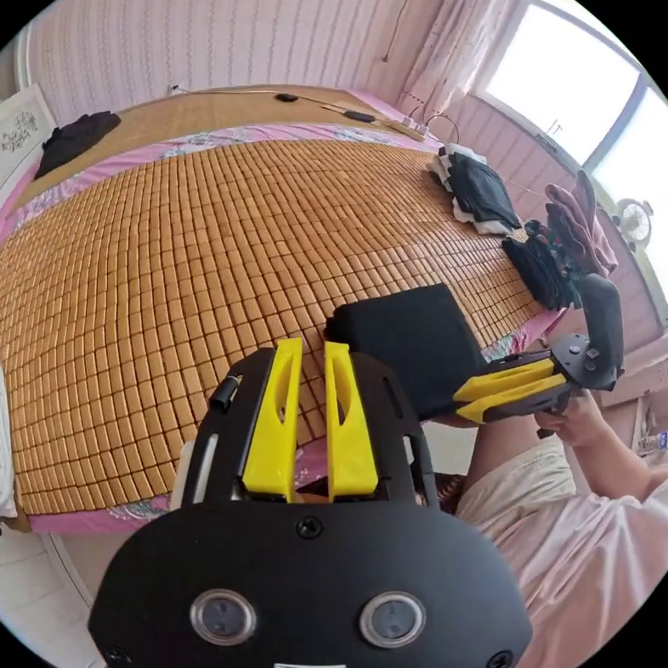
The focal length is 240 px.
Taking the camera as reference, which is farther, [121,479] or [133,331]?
[133,331]

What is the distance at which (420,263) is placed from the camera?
1.746 feet

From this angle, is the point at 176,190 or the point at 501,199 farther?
the point at 501,199

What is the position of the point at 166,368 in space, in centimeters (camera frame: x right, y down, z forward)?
(-25.3, 5.1, 30.5)

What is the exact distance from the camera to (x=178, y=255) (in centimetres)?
38.8

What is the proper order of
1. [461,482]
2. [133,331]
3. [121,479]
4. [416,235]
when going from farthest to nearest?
1. [416,235]
2. [461,482]
3. [133,331]
4. [121,479]

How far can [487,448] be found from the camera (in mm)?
377

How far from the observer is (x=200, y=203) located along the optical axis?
459 millimetres

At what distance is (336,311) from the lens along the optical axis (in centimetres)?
37.6

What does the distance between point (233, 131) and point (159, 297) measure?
2.480ft

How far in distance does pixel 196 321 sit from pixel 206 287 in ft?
0.222

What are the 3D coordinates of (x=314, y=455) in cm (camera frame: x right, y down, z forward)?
(-2.7, 17.6, 32.3)

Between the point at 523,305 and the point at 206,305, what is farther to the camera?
the point at 523,305

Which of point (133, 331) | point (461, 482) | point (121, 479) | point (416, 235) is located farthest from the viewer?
point (416, 235)

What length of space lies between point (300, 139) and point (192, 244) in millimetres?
609

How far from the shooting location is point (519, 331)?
1.804 feet

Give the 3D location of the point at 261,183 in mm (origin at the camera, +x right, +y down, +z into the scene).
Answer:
(-180, -387, 530)

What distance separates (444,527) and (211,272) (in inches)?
18.05

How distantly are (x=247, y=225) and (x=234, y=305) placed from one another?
0.202 metres

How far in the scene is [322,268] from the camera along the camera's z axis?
0.454 meters

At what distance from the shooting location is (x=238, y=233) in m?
0.445

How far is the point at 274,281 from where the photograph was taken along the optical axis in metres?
0.412

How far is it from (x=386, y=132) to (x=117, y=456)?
4.860ft
